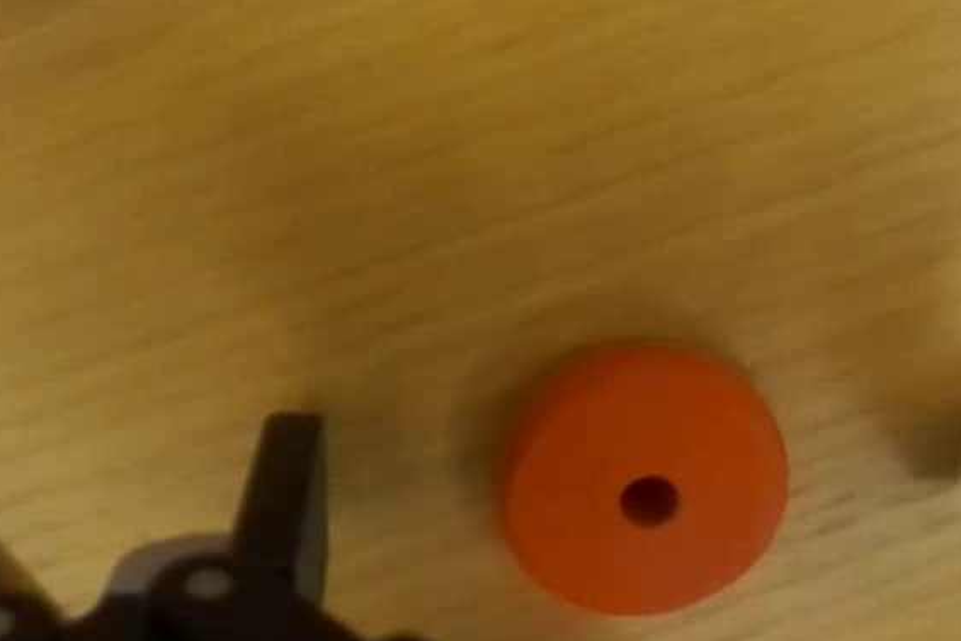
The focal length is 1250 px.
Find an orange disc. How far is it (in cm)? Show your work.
Location: (647, 453)
Endpoints: (504, 480), (786, 480)
Size in the image = 786 - 504 = 282 px
Real size ≈ 3.6 cm
Depth = focal length · real size / size in the image = 1250 · 3.6 / 282 = 16.0 cm
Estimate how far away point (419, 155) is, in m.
0.149
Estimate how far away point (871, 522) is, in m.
0.172
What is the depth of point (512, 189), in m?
0.151
